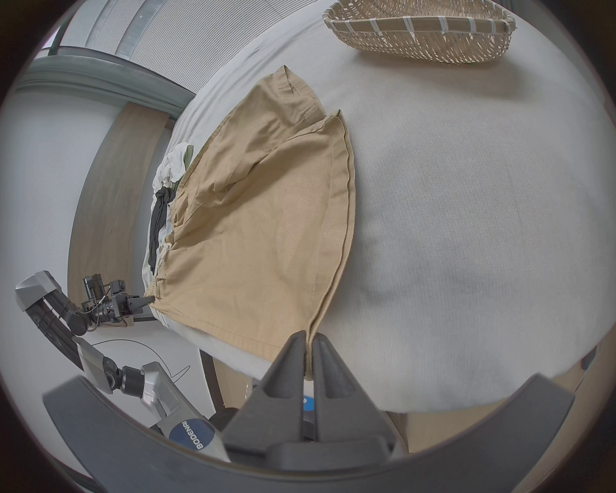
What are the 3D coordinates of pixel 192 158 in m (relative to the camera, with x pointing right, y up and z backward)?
(-0.374, 0.289, -0.437)

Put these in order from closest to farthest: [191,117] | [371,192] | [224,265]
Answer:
[371,192]
[224,265]
[191,117]

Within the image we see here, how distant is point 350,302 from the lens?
145 millimetres

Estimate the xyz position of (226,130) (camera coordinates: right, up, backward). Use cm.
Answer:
(-14.6, 20.9, -24.2)

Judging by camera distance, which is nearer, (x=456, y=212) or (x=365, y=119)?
(x=456, y=212)

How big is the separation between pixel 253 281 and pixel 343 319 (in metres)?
0.12

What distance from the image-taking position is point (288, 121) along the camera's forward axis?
18.7cm

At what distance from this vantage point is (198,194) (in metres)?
0.24

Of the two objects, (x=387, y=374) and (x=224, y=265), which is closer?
(x=387, y=374)

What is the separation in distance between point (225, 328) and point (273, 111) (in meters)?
0.33

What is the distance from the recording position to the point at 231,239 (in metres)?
0.23

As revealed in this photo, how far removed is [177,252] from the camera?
0.993 ft

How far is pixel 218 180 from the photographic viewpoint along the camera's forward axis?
22.0 cm

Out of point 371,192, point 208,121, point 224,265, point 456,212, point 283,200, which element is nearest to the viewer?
point 456,212

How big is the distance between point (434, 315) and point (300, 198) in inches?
6.52

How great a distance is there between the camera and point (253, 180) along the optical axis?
211 millimetres

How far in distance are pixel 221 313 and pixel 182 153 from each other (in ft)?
1.94

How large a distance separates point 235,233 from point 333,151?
0.554ft

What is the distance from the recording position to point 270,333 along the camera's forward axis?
0.571 feet

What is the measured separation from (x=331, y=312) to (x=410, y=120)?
0.20 meters

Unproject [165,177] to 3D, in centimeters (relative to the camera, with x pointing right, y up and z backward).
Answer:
(-52.6, 26.0, -47.2)

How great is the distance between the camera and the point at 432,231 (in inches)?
4.39

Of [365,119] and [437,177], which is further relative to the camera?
[365,119]
